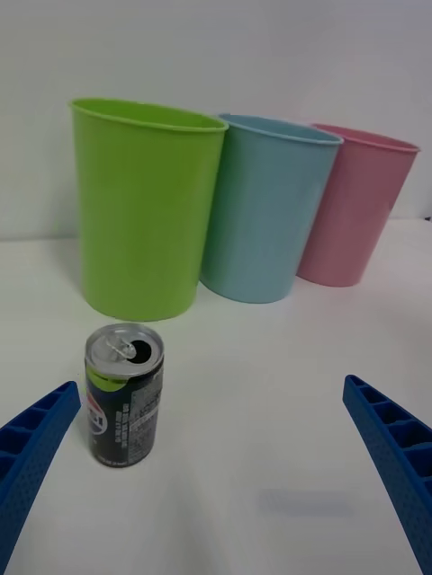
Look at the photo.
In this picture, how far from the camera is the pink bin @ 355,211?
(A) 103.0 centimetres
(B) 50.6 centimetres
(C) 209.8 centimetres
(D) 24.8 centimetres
(B) 50.6 centimetres
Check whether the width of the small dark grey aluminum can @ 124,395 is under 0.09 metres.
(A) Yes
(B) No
(A) Yes
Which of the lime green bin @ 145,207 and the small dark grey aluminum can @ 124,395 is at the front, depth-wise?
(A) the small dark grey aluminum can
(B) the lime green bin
(A) the small dark grey aluminum can
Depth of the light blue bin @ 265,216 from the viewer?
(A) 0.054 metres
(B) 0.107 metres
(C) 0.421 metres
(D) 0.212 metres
(C) 0.421 metres
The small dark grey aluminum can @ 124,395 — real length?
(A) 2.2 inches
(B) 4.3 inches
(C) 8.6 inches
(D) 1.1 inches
(B) 4.3 inches
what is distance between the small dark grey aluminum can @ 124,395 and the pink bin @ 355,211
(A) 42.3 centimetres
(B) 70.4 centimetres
(A) 42.3 centimetres
